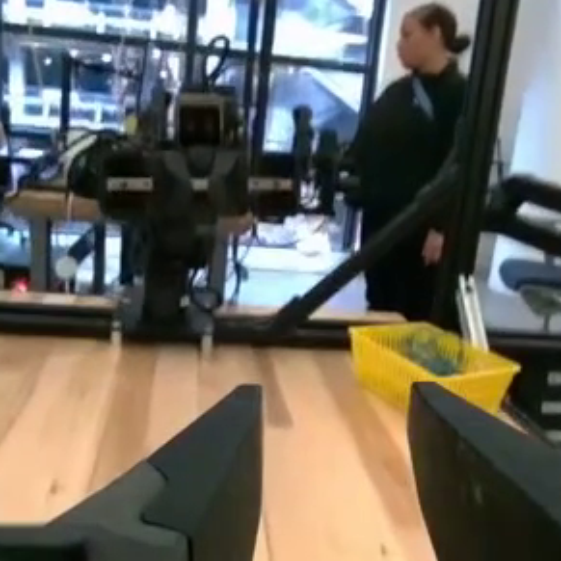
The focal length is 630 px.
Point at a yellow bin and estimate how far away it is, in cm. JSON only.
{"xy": [386, 371], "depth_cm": 64.7}
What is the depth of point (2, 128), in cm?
370.1
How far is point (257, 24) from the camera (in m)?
3.81
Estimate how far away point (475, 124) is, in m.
0.74
